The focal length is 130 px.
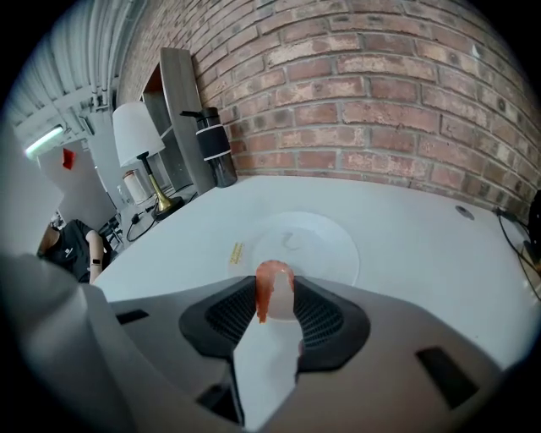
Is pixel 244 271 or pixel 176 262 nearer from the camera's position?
pixel 244 271

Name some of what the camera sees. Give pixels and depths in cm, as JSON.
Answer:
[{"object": "small yellowish scrap", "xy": [237, 251], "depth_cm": 15.8}]

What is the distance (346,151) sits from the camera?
0.887ft

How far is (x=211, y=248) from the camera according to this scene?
0.600 feet

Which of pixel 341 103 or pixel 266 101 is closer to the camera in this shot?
pixel 341 103

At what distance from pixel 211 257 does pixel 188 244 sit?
0.225ft

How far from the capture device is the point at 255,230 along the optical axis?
185mm

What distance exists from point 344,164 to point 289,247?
268 millimetres

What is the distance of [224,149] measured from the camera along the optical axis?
0.34 meters

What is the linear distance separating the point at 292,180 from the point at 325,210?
0.552 feet

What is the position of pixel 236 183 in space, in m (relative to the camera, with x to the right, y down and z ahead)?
(-0.125, -0.107, 0.412)

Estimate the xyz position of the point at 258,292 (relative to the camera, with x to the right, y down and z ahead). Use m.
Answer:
(-0.014, 0.070, 0.107)

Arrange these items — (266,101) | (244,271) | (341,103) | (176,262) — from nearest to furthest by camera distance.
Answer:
(244,271) → (176,262) → (341,103) → (266,101)

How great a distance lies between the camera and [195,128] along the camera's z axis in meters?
0.38

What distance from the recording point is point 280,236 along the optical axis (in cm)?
17.6

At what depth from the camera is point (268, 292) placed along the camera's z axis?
0.11m

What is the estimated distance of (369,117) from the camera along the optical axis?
7.81 inches

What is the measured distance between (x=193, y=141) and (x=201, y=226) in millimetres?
358
